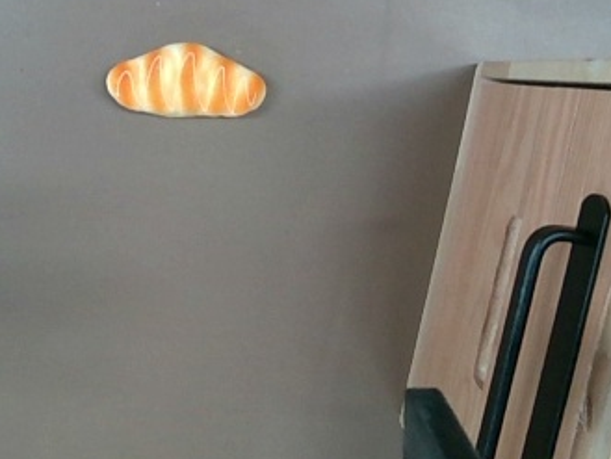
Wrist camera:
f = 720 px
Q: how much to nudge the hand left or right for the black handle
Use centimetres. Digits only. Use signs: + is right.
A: 20.1
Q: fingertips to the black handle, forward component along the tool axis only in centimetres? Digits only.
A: 21.9
